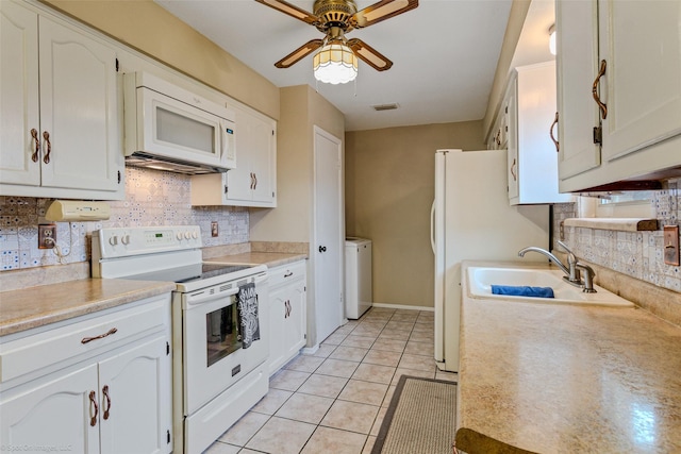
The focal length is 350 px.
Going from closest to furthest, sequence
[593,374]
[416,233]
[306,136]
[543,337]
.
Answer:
[593,374] → [543,337] → [306,136] → [416,233]

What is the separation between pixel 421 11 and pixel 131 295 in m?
2.14

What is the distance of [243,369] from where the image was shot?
2.13 metres

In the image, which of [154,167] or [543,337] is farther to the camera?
[154,167]

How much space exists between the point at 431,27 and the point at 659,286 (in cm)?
188

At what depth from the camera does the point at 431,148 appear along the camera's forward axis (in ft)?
14.8

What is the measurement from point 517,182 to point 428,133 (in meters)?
2.54

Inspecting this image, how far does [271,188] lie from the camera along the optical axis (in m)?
3.12

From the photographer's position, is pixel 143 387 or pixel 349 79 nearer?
pixel 143 387

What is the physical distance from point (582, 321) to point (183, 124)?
2.16 meters

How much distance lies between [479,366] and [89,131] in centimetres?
188

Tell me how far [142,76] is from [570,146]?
6.39 ft

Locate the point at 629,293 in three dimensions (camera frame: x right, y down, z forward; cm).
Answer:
(109, 25, 132)

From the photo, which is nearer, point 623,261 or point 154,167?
point 623,261

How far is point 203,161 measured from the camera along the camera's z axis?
220 cm

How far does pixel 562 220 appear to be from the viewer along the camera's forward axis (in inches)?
90.4

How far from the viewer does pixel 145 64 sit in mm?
1937

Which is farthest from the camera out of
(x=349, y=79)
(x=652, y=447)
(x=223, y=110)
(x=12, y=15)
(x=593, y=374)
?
(x=223, y=110)

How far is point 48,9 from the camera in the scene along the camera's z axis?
149 cm

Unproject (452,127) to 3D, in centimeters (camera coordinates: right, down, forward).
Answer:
(141, -126, 442)

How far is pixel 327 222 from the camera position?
11.4ft

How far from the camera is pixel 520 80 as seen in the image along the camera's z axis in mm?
2055

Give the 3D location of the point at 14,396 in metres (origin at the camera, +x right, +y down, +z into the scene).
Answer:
(-1.02, 0.53, 1.09)
